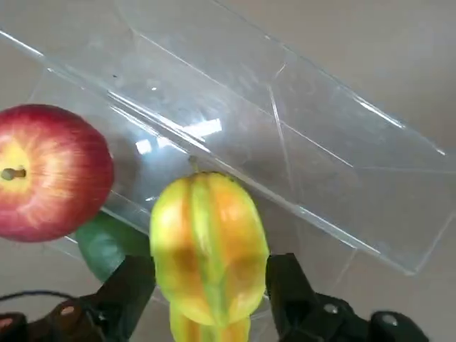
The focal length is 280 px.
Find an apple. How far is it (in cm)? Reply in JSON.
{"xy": [58, 169], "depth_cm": 14.2}
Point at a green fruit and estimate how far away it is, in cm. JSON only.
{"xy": [105, 239], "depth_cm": 22.5}
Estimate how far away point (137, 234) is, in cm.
23.7
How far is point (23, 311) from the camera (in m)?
0.31
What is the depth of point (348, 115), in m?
0.31
